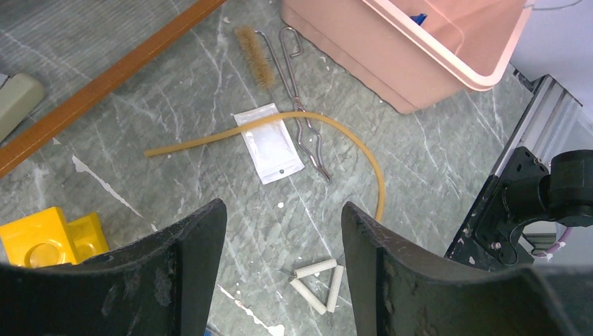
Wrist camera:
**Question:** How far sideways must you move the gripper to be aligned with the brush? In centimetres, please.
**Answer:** 4 to the left

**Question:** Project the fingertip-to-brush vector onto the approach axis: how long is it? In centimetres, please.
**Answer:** 27

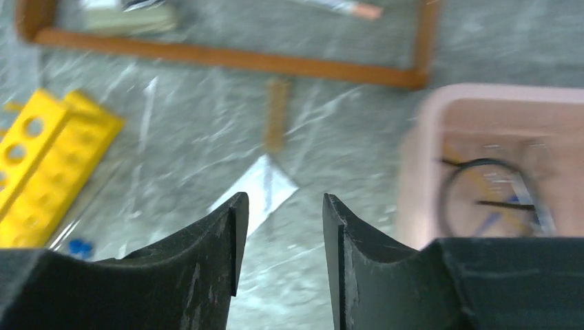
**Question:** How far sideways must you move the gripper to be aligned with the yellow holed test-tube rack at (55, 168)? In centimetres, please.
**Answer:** 30 to the left

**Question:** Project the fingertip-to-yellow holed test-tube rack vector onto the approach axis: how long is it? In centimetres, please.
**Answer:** 15

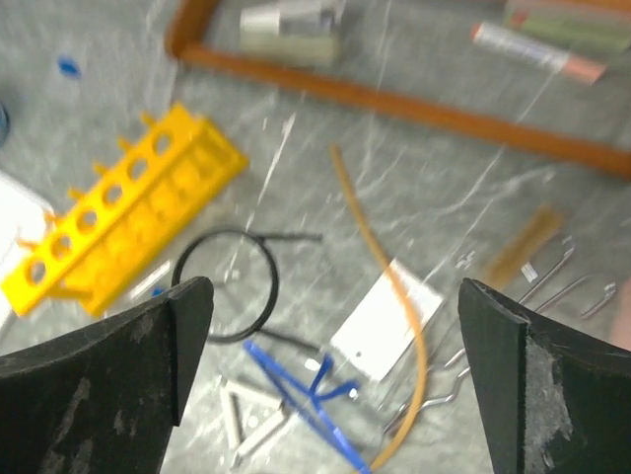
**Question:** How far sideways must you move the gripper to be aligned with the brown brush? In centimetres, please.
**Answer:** 18 to the right

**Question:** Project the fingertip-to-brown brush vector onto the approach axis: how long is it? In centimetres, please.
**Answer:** 18

